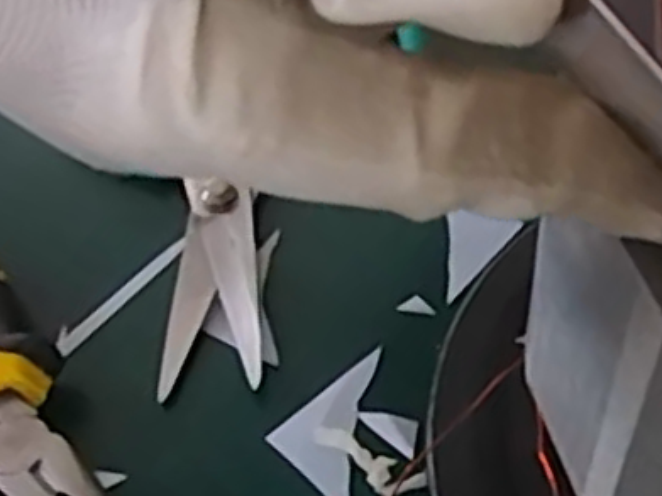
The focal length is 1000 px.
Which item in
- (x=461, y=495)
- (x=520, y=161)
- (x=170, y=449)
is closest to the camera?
(x=520, y=161)

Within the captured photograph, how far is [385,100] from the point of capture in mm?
138

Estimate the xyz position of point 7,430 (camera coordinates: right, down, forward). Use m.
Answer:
(-0.079, 0.045, 0.256)

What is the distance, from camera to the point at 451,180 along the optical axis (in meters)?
0.137

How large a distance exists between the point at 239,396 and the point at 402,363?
0.044 m

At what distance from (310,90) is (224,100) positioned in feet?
0.038

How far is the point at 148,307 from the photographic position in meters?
0.297

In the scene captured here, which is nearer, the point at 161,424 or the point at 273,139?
the point at 273,139

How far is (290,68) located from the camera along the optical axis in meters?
0.138

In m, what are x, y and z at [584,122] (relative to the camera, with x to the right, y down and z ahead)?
(0.034, -0.017, 0.134)

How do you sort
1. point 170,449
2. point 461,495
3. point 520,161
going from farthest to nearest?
point 170,449, point 461,495, point 520,161

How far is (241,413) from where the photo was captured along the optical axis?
266 millimetres

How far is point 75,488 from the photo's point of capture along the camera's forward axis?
0.794 feet

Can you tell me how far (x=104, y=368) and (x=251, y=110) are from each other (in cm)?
16.3

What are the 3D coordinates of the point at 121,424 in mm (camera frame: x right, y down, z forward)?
(-55, 46, 269)

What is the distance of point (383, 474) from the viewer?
24.6 centimetres

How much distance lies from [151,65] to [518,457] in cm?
14.6

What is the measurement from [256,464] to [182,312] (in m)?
0.052

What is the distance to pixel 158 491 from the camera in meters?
0.256

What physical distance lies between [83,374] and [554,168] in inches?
7.22

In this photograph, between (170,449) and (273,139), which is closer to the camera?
(273,139)

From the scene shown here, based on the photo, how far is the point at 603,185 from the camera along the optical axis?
0.435 ft
